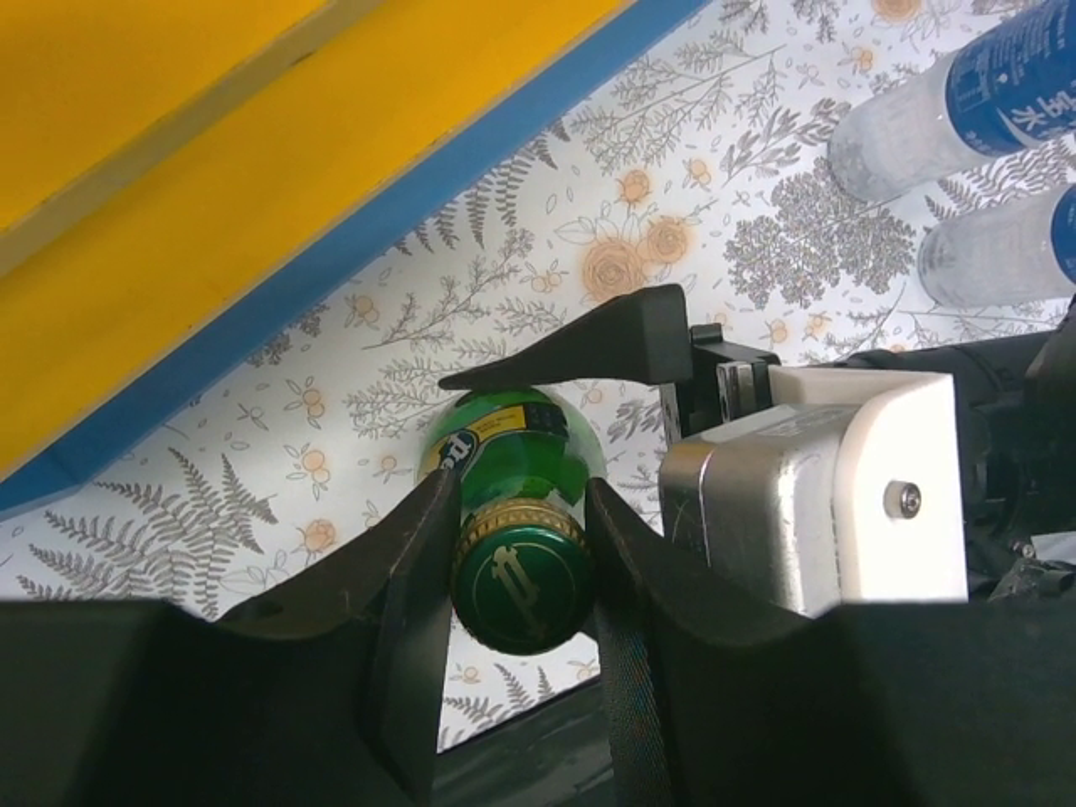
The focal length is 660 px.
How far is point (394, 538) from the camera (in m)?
0.103
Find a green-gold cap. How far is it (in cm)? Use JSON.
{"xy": [525, 564], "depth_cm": 12.0}
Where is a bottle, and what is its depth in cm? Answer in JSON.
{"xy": [992, 100], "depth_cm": 32.1}
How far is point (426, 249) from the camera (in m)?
0.387
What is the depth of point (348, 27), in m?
0.237
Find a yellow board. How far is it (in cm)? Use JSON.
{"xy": [195, 234], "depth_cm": 23.1}
